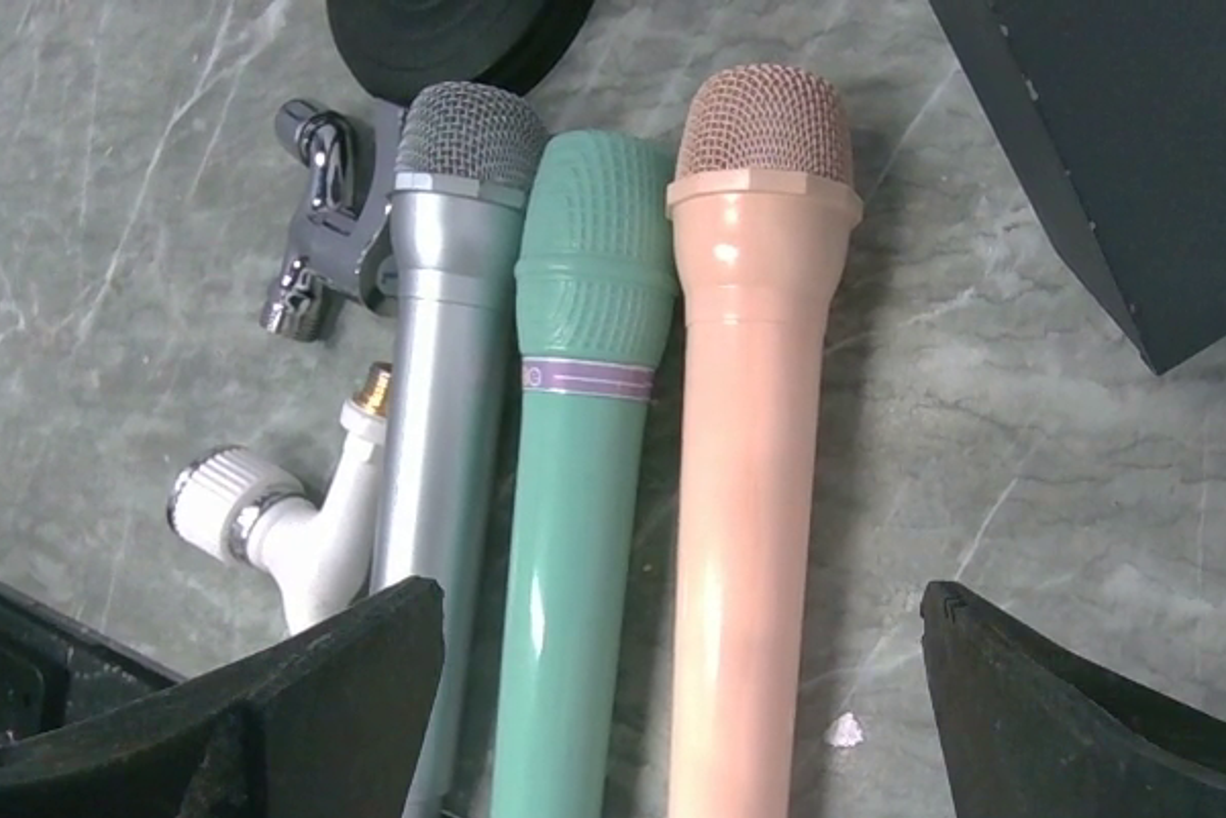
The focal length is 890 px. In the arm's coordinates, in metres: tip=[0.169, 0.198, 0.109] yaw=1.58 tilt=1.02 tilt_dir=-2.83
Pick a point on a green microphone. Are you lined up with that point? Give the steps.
Green microphone: pixel (596, 280)
Spot straight below the gripper: (853, 579)
Gap right in the picture ~ -0.054 m
Gap up in the picture ~ 0.078 m
Picture right, in the arm's axes = (cos(yaw), sin(yaw)) = (cos(1.58), sin(1.58)) = (-0.009, 1.000)
Picture up, in the arm's axes = (-sin(yaw), cos(yaw)) = (-1.000, -0.009)
Move = gap right * picture right + gap up * picture up = -0.054 * (-0.009, 1.000) + 0.078 * (-1.000, -0.009) = (-0.078, -0.055) m
Target = tip + move = (0.169, 0.198) + (-0.078, -0.055) = (0.091, 0.143) m
Length of the move = sqrt((-0.078)**2 + (-0.055)**2) = 0.095 m
Lined up (within 0.02 m)? 0.095 >= 0.02, so no
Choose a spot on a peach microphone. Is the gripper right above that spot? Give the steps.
Peach microphone: pixel (763, 209)
Spot straight below the gripper: (853, 579)
Gap right in the picture ~ -0.006 m
Gap up in the picture ~ 0.087 m
Picture right, in the arm's axes = (cos(yaw), sin(yaw)) = (cos(1.58), sin(1.58)) = (-0.009, 1.000)
Picture up, in the arm's axes = (-sin(yaw), cos(yaw)) = (-1.000, -0.009)
Move = gap right * picture right + gap up * picture up = -0.006 * (-0.009, 1.000) + 0.087 * (-1.000, -0.009) = (-0.087, -0.007) m
Target = tip + move = (0.169, 0.198) + (-0.087, -0.007) = (0.082, 0.191) m
Length of the move = sqrt((-0.087)**2 + (-0.007)**2) = 0.087 m
Lined up (within 0.02 m)? 0.087 >= 0.02, so no
